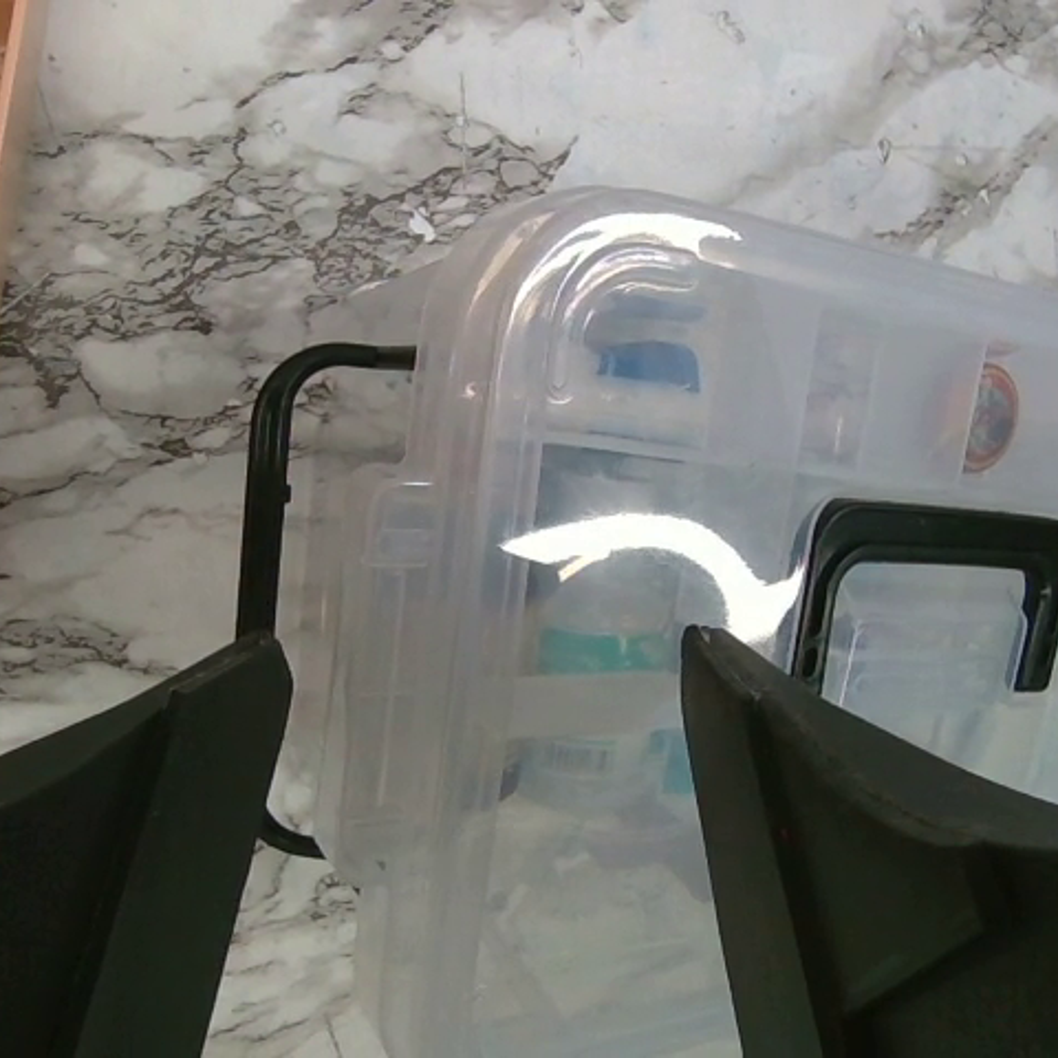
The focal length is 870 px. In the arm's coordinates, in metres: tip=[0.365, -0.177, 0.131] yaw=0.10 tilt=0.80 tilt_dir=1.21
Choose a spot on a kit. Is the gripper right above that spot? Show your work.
Kit: pixel (735, 441)
Spot straight below the gripper: (480, 647)
Error right in the image ≈ 0.039 m
Error up in the image ≈ 0.035 m
Image right, in the arm's axes = (cos(yaw), sin(yaw)) = (cos(0.10), sin(0.10)) = (0.995, 0.100)
Image up, in the arm's axes = (-sin(yaw), cos(yaw)) = (-0.100, 0.995)
Move = error right × image right + error up × image up = 0.039 × (0.995, 0.100) + 0.035 × (-0.100, 0.995) = (0.035, 0.039) m
Target = tip + move = (0.365, -0.177) + (0.035, 0.039) = (0.400, -0.138) m
Distance to move = √(0.035² + 0.039²) = 0.052 m
Lined up (within 0.02 m)? 0.052 ≥ 0.02, so no
